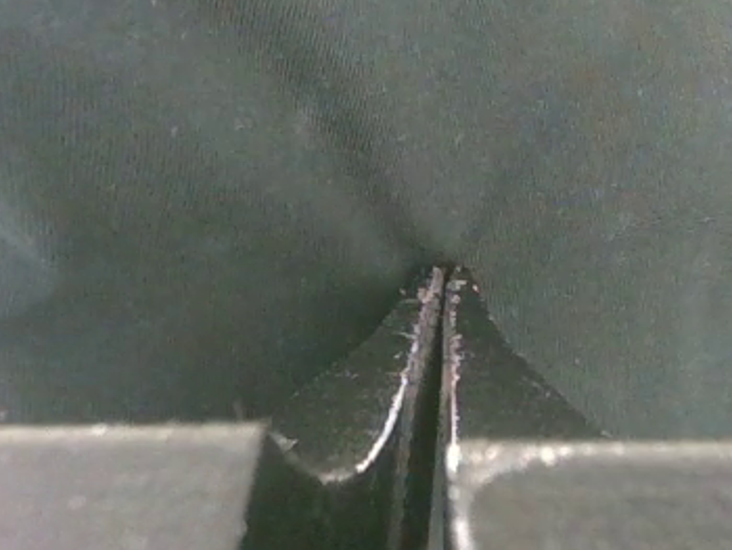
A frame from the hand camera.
### How much distance separates the camera from the point at (377, 532)? No need to be exact.
About 6 cm.

### is the point at (55, 312) closer than 5 cm to the camera
Yes or no?
No.

### Would you say the point at (720, 270) lies more than 30 cm from where the camera is? Yes or no?
No.

